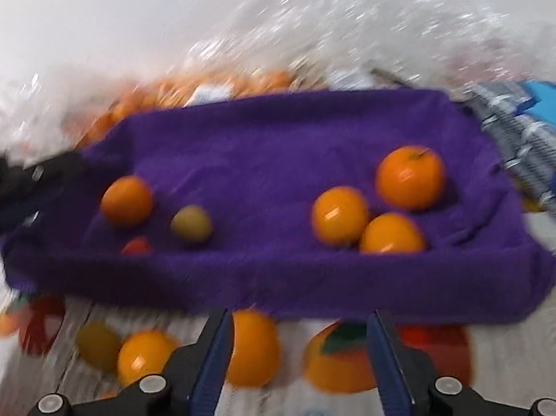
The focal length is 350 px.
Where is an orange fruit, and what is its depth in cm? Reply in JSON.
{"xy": [412, 173], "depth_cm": 20.3}
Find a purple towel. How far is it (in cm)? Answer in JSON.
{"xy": [257, 160], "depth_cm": 29.2}
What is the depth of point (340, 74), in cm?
33.4
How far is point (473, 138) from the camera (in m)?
0.22
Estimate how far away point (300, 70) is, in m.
0.36
